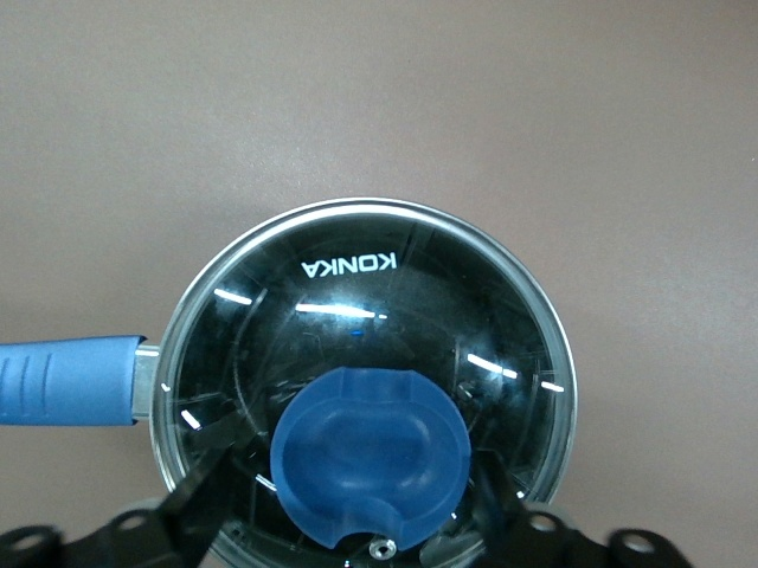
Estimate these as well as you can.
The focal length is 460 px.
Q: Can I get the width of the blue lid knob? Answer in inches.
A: 2.3
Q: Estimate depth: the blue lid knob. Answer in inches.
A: 5.4
